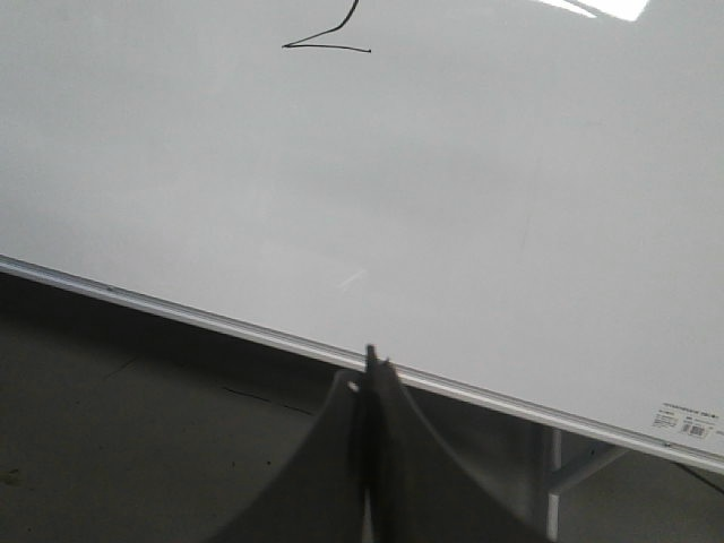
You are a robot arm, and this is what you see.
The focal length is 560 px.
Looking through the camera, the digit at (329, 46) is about 16 inches away.
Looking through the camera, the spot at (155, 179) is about 19 inches away.
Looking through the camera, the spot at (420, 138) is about 17 inches away.
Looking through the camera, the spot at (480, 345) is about 19 inches away.
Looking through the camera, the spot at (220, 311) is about 21 inches away.
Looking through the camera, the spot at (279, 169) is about 18 inches away.
